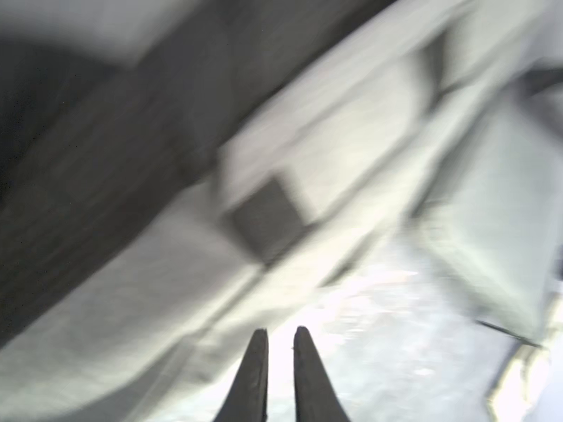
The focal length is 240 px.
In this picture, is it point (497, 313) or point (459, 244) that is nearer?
point (459, 244)

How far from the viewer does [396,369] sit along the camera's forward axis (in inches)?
10.19

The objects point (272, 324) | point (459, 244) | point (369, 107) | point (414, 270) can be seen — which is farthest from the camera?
point (414, 270)

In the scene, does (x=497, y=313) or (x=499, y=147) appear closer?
(x=499, y=147)

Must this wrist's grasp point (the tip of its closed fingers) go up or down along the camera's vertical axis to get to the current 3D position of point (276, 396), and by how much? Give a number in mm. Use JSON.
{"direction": "down", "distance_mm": 85}

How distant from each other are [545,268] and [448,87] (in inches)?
11.24

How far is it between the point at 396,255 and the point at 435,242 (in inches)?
1.41

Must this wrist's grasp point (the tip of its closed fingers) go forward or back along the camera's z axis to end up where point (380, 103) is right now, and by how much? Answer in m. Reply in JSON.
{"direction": "forward", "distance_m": 0.032}

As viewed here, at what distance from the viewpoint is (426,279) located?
0.268 m

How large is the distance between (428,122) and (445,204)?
2.96 inches

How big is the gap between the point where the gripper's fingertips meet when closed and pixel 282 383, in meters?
0.118

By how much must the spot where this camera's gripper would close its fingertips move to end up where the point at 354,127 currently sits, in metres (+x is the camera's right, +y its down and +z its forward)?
(0.041, -0.089, 0.027)

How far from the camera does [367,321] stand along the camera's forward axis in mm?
228

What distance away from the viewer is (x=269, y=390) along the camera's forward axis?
0.180 meters

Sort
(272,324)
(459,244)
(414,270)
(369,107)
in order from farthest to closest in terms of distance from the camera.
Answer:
(414,270) → (459,244) → (272,324) → (369,107)

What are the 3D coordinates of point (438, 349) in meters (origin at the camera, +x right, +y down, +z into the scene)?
(0.192, 0.159, 0.298)

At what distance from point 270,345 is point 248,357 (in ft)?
0.363

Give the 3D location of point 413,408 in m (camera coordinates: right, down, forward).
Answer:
(0.154, 0.217, 0.285)

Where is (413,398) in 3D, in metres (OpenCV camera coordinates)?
(0.153, 0.204, 0.282)

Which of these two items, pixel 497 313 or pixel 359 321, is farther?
pixel 497 313

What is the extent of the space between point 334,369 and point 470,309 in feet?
0.777

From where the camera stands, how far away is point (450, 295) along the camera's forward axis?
29.7 centimetres

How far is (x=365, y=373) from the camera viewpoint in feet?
0.771

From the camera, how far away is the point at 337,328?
20.9 cm

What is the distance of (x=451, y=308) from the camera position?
0.301m

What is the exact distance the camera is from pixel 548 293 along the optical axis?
320mm

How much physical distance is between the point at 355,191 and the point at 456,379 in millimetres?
349
